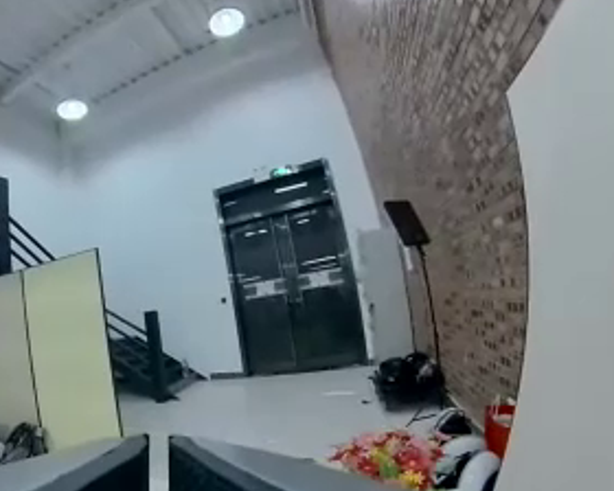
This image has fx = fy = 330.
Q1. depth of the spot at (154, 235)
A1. 5.57 m.

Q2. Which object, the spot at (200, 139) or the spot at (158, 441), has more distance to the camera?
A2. The spot at (200, 139).

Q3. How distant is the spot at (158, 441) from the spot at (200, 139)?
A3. 5.06 m.

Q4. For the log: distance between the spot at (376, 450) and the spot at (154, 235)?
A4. 5.85 m.

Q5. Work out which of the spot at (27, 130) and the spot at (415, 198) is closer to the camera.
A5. The spot at (415, 198).

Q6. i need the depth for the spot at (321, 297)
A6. 5.40 m.

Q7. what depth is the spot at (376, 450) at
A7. 0.47 m.

